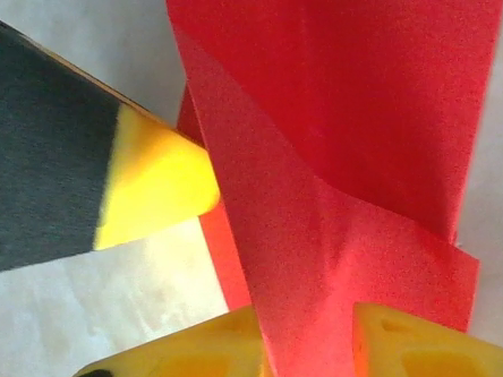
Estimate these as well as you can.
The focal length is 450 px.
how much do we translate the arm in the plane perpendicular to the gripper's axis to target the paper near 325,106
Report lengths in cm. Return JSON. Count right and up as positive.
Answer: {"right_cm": 0.3, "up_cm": 3.3}
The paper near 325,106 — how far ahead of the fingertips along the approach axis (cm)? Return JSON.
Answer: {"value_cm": 4.2}
